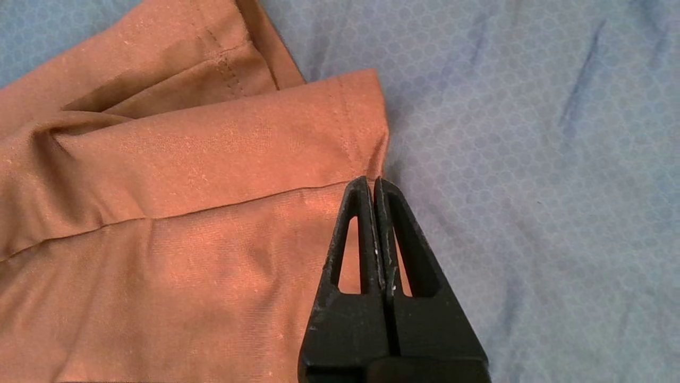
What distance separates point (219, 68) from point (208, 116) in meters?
0.044

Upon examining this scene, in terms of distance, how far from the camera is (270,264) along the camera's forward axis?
176 millimetres

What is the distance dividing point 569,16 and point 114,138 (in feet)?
0.760

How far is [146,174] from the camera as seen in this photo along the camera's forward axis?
6.30 inches

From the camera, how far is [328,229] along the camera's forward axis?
0.569 ft

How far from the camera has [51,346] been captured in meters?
0.190

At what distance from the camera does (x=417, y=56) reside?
0.604 ft

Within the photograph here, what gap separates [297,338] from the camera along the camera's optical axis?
0.179 meters

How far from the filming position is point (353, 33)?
187mm

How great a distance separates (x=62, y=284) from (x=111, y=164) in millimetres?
91

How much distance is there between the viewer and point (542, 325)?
7.18 inches

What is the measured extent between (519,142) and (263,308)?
162 millimetres

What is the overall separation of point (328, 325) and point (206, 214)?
4.87 inches

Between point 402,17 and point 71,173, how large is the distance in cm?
18.6

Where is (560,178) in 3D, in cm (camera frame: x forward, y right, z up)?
(18.1, 11.6, 0.8)

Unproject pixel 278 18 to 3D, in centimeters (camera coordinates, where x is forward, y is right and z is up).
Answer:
(18.7, -3.5, 9.6)

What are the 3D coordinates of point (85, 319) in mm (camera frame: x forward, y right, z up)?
(189, -143, -70)

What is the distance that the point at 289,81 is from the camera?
0.620 feet
